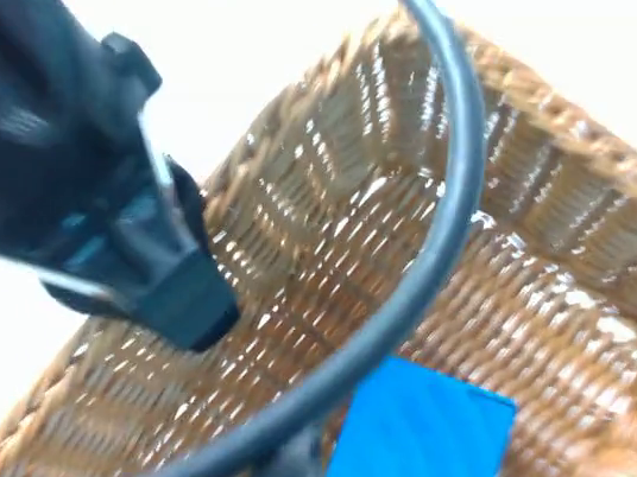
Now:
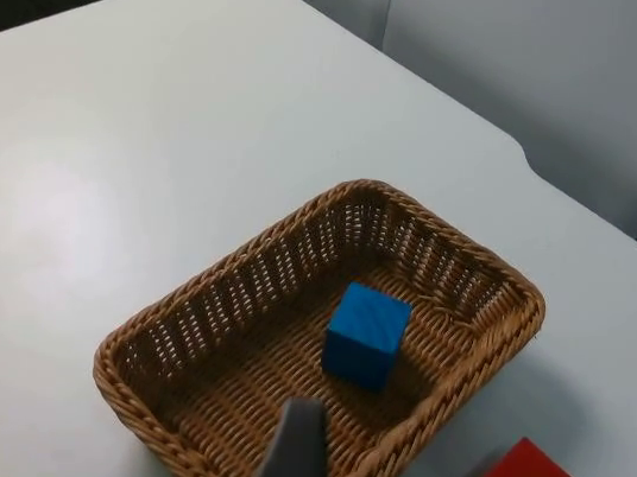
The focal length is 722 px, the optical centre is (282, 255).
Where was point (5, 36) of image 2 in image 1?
out of view
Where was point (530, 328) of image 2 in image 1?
out of view
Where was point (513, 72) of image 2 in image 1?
out of view
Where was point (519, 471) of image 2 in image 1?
out of view
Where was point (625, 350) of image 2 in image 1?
out of view
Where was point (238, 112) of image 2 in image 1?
out of view
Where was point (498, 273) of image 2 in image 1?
out of view
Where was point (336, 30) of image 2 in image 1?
out of view
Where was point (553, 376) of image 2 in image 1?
out of view
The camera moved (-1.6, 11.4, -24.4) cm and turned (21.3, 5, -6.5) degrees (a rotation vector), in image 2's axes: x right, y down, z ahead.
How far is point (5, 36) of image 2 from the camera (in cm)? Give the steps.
In image 1: out of view, so can't triangulate
Estimated depth ≈ 84.0 cm
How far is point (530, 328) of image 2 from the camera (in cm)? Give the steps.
In image 1: out of view, so can't triangulate
Estimated depth ≈ 52.3 cm
